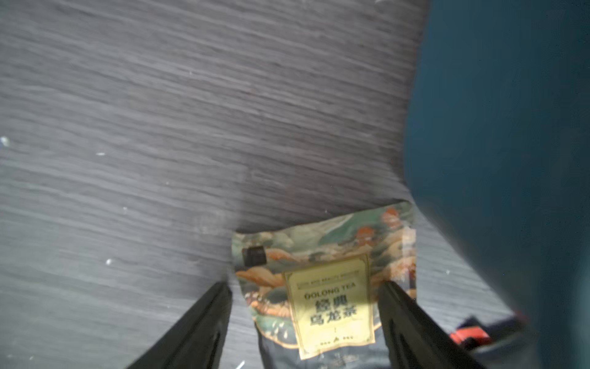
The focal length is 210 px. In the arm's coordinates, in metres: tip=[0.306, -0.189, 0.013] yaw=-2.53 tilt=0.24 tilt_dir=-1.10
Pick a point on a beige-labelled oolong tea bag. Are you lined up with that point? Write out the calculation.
Beige-labelled oolong tea bag: at (332, 297)
Going straight down, the gripper lands at: (298, 295)
Gap right in the picture ≈ 0.013 m
Gap up in the picture ≈ 0.005 m
Picture right, in the arm's axes = (cos(yaw), sin(yaw)) = (cos(-2.53), sin(-2.53)) = (-0.819, -0.574)
Picture up, in the arm's axes = (-sin(yaw), cos(yaw)) = (0.574, -0.819)
Move = gap right * picture right + gap up * picture up = 0.013 * (-0.819, -0.574) + 0.005 * (0.574, -0.819) = (-0.008, -0.012) m
Target = tip + move = (0.306, -0.189) + (-0.008, -0.012) = (0.298, -0.201) m
Length of the move = sqrt((-0.008)^2 + (-0.012)^2) = 0.014 m
Lined up (within 0.02 m)? 0.014 < 0.02, so yes
